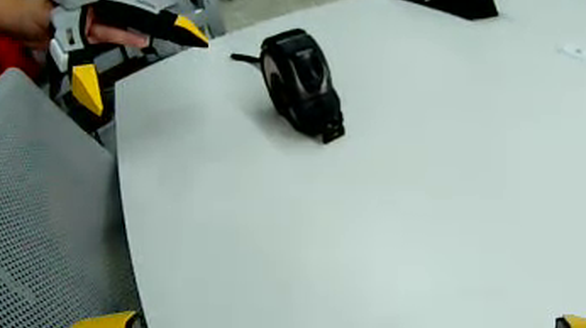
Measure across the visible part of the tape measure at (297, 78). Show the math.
Actual size ≈ 11.2 cm
Edge pixels: (266, 40), (344, 133)
Apparent size = √((344 - 266)² + (133 - 40)²) = 121 px
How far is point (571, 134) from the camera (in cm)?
29.2
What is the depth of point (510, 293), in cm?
18.4
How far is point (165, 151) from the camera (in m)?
0.333
